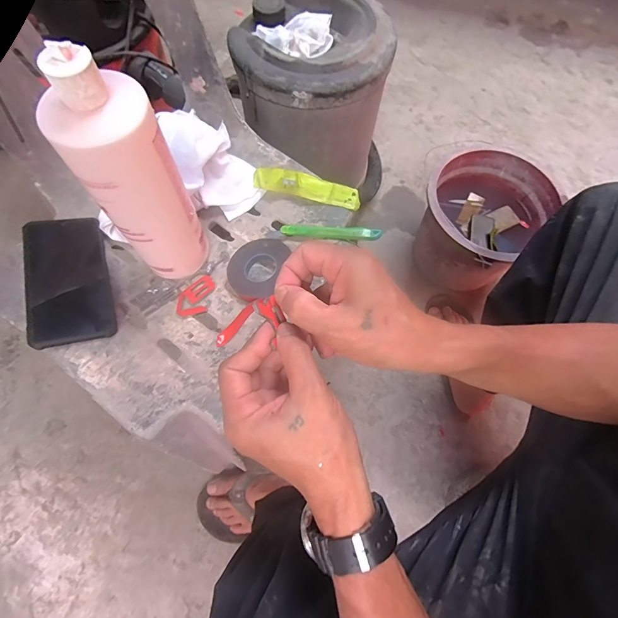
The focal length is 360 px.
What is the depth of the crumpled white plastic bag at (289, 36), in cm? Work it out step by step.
Edges: (253, 34), (330, 29)
True size ≈ 13.6 cm
Size in the image = √((330 − 253)² + (34 − 29)²) = 77 px
Distance = focal length × true size ÷ size in the image = 360 × 13.6 ÷ 77 = 63.6 cm
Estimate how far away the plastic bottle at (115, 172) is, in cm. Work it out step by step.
Edges: (44, 46), (208, 255)
True size ≈ 25.3 cm
Size in the image = √((208 − 44)² + (255 − 46)²) = 266 px
Distance = focal length × true size ÷ size in the image = 360 × 25.3 ÷ 266 = 34.2 cm
